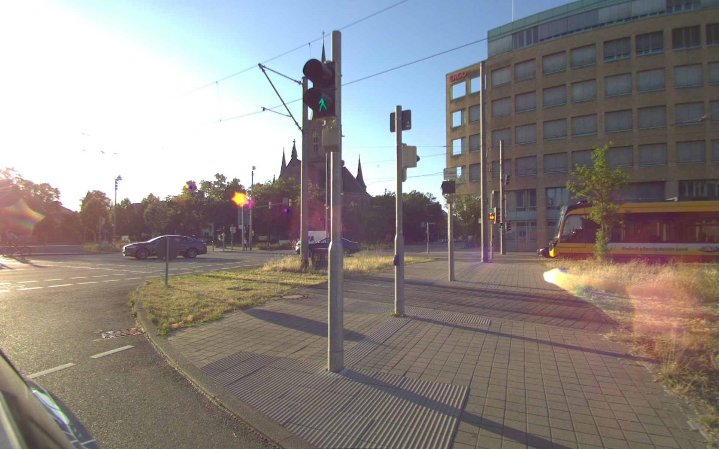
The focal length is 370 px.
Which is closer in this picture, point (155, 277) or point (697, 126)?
point (155, 277)

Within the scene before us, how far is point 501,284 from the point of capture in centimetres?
1003

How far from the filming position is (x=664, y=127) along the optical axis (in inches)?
1378

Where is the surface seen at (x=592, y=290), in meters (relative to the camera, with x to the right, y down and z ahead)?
(5.55, 1.52, 8.68)

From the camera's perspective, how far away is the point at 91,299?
8.04 m

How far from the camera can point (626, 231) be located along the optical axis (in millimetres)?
21662

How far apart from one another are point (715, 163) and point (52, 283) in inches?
1872

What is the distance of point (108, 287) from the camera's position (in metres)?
10.1

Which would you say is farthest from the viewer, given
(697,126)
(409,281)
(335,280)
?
(697,126)

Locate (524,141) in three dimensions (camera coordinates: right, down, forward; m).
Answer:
(18.96, -8.87, 41.51)

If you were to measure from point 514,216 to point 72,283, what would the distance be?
41.2 meters

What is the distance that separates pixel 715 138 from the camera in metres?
33.8

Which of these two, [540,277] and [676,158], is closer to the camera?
[540,277]

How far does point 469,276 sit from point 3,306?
11.4 metres

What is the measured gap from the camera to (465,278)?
1139 cm

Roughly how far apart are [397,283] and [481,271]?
4322mm

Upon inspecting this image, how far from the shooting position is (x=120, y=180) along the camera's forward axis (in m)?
67.8

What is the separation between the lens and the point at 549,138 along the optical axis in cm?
3983

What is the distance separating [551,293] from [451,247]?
39.7 metres

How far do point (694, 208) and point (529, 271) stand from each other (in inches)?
484

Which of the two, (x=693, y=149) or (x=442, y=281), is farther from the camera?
(x=693, y=149)

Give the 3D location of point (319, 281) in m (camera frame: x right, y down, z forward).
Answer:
(-1.00, 1.67, 10.95)

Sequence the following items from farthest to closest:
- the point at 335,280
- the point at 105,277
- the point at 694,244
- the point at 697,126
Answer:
1. the point at 697,126
2. the point at 694,244
3. the point at 105,277
4. the point at 335,280
